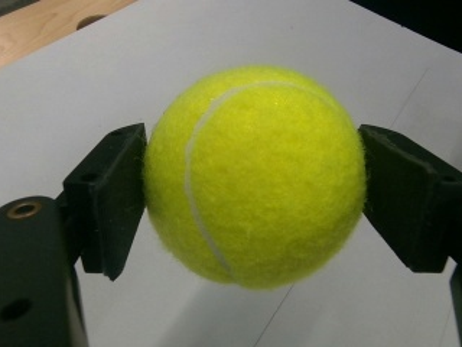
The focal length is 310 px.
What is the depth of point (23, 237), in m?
0.07
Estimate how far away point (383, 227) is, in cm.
9.7
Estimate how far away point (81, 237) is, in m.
0.08
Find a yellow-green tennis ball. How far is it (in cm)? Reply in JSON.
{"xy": [254, 164], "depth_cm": 8.2}
